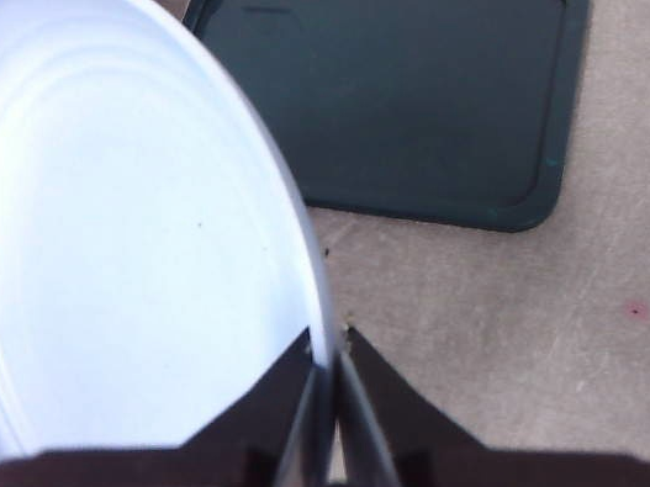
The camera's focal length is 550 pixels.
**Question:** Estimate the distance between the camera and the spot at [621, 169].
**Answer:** Its depth is about 0.289 m.

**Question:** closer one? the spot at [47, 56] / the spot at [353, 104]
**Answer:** The spot at [47, 56] is the nearer one.

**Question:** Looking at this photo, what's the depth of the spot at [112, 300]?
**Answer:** About 0.180 m from the camera.

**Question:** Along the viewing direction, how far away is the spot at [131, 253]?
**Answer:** The depth is 0.173 m.

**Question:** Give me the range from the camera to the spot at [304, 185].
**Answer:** Maybe 0.333 m.

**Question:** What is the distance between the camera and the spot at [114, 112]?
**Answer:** Looks like 0.163 m.

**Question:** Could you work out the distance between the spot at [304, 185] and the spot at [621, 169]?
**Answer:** It's about 0.172 m.

